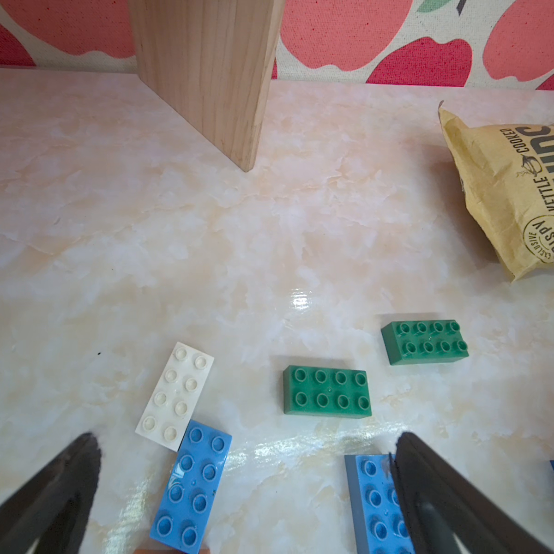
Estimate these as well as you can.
Is the green brick at [321, 391] on the right-hand or left-hand side of the blue brick at [188, 499] in this picture? Right.
Toward the blue brick at [188, 499], does the green brick at [321, 391] need to move up or down in the image? Down.
